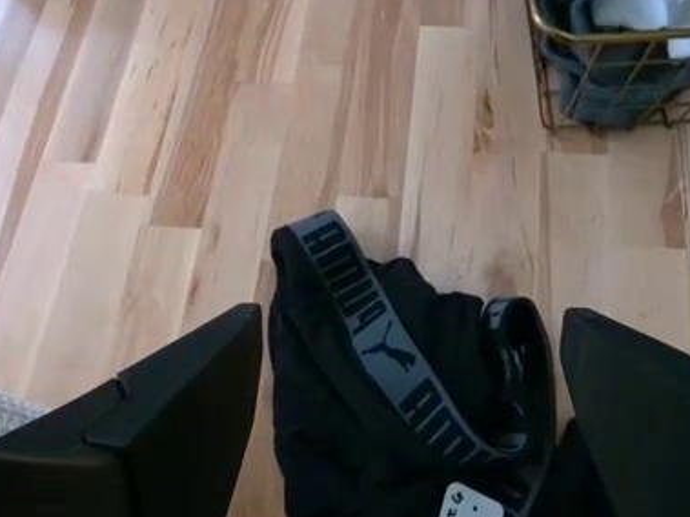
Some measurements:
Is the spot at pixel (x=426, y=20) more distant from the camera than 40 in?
no
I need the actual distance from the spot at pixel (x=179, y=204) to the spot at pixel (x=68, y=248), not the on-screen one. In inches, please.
3.2 in
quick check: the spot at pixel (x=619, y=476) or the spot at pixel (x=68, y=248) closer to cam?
the spot at pixel (x=619, y=476)
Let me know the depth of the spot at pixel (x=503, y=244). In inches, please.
14.7 in
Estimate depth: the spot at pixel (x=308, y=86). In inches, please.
17.0 in
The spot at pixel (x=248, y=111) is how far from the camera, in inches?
17.0 in
